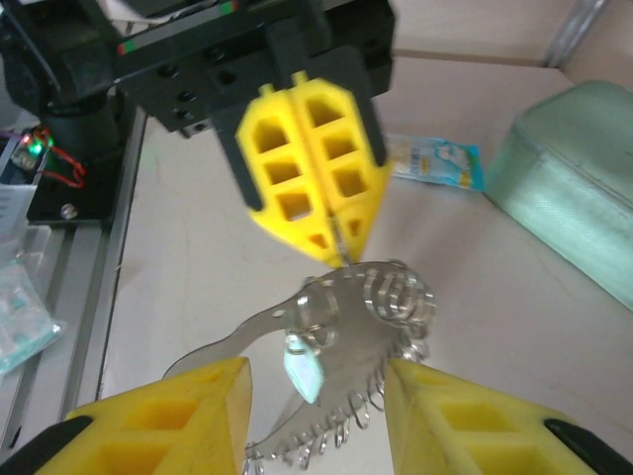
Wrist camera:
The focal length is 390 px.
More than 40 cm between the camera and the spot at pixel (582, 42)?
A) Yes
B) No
A) Yes
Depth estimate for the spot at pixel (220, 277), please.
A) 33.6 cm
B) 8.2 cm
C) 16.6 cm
A) 33.6 cm
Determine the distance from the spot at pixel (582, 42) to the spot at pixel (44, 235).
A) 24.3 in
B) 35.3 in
B) 35.3 in
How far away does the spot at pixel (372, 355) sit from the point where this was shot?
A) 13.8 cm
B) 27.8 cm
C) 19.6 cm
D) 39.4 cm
A) 13.8 cm
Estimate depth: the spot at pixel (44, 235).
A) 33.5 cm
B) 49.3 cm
A) 33.5 cm
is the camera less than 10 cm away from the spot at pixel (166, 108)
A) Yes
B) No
B) No
